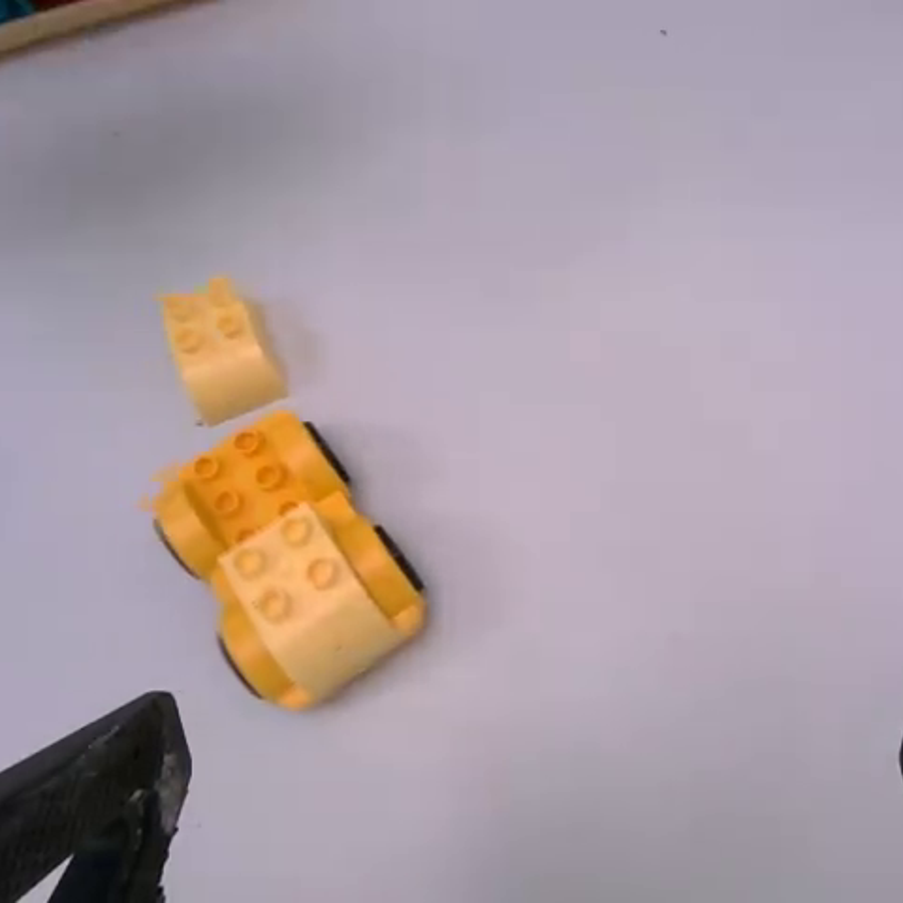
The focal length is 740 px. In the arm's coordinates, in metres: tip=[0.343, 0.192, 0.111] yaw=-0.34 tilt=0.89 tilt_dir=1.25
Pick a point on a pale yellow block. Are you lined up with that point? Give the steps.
Pale yellow block: at (320, 625)
Going straight down, the gripper lands at: (559, 774)
Gap right in the image ≈ -0.068 m
Gap up in the image ≈ 0.039 m
Image right, in the arm's axes = (cos(yaw), sin(yaw)) = (cos(-0.34), sin(-0.34)) = (0.943, -0.333)
Image up, in the arm's axes = (-sin(yaw), cos(yaw)) = (0.333, 0.943)
Move = gap right × image right + gap up × image up = -0.068 × (0.943, -0.333) + 0.039 × (0.333, 0.943) = (-0.051, 0.059) m
New position = tip + move = (0.343, 0.192) + (-0.051, 0.059) = (0.292, 0.251) m
Length of the move = √((-0.051)² + 0.059²) = 0.078 m
Lined up (within 0.02 m)? 0.078 ≥ 0.02, so no
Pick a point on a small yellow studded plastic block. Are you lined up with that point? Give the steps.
Small yellow studded plastic block: at (232, 377)
Going straight down, the gripper lands at: (559, 774)
Gap right in the image ≈ -0.119 m
Gap up in the image ≈ 0.135 m
Image right, in the arm's axes = (cos(yaw), sin(yaw)) = (cos(-0.34), sin(-0.34)) = (0.943, -0.333)
Image up, in the arm's axes = (-sin(yaw), cos(yaw)) = (0.333, 0.943)
Move = gap right × image right + gap up × image up = -0.119 × (0.943, -0.333) + 0.135 × (0.333, 0.943) = (-0.067, 0.167) m
New position = tip + move = (0.343, 0.192) + (-0.067, 0.167) = (0.276, 0.359) m
Length of the move = √((-0.067)² + 0.167²) = 0.180 m
Lined up (within 0.02 m)? 0.180 ≥ 0.02, so no
